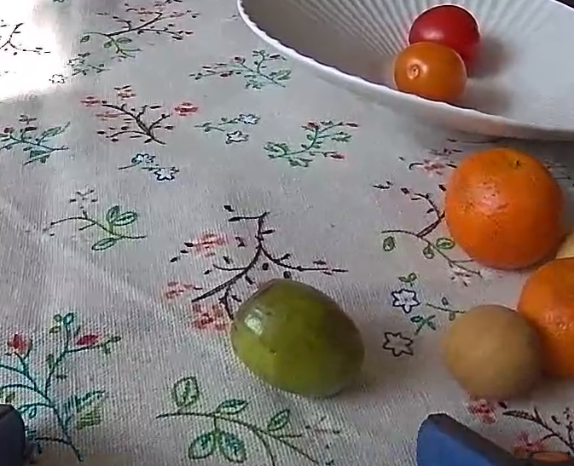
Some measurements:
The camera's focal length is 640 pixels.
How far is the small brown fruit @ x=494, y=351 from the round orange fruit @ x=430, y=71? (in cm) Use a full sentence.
The 3D distance between the small brown fruit @ x=494, y=351 and the round orange fruit @ x=430, y=71 comes to 15.1 centimeters.
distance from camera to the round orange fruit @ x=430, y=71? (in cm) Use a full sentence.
The round orange fruit @ x=430, y=71 is at a depth of 26.9 centimeters.
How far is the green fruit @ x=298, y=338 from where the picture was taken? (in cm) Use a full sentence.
From the lens, the green fruit @ x=298, y=338 is about 15.2 centimeters away.
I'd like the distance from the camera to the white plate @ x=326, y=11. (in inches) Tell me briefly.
The white plate @ x=326, y=11 sits 12.8 inches from the camera.
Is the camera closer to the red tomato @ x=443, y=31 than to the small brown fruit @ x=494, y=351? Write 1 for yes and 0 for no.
0
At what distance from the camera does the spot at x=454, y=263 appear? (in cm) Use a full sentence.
The z-distance from the camera to the spot at x=454, y=263 is 21.2 centimeters.
